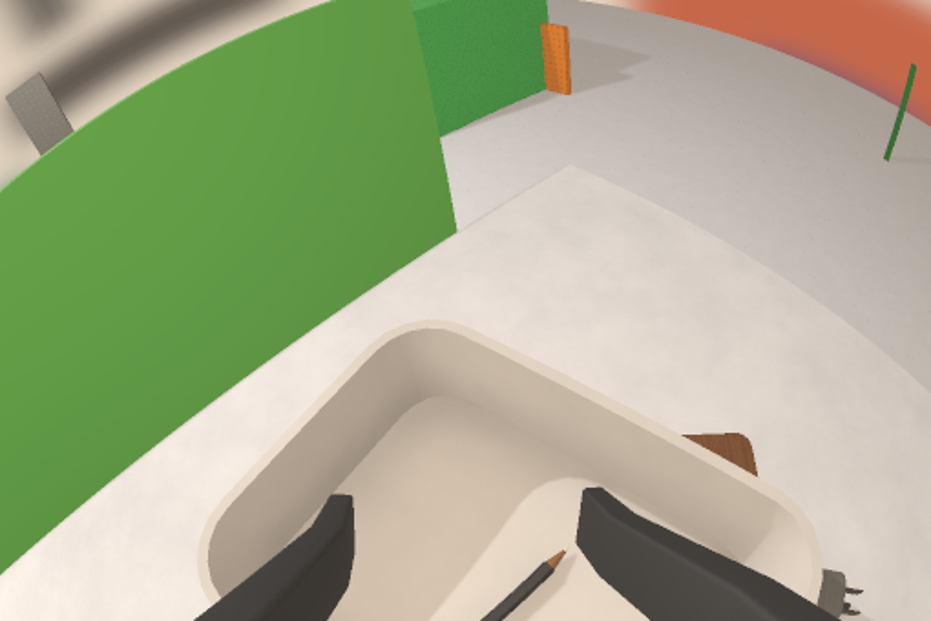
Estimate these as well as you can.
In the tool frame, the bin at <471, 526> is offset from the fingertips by 2.1 centimeters to the right, 6.5 centimeters down and 12.3 centimeters forward.
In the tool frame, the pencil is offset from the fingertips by 3.1 centimeters to the right, 9.6 centimeters down and 7.8 centimeters forward.
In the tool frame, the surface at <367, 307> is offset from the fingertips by 4.8 centimeters to the left, 5.8 centimeters up and 27.1 centimeters forward.
